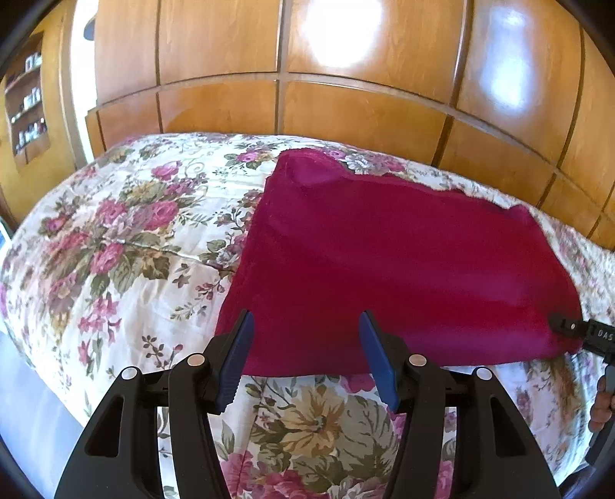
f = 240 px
1. Under 0.13 m from the camera, the magenta garment near x=384, y=269? Yes or no?
No.
2. Which object, the spot at x=496, y=195 or the floral bedspread near x=115, y=238, has more distance to the camera? Answer in a sentence.
The spot at x=496, y=195, it's more distant.
3. How far is the magenta garment near x=384, y=269 to the spot at x=353, y=153 (meters)? Tell me briefly.
~0.283 m
4. Compute the depth of the spot at x=353, y=153 in camera coordinates. Use meters. Answer in a sentence.
The spot at x=353, y=153 sits about 0.390 m away.
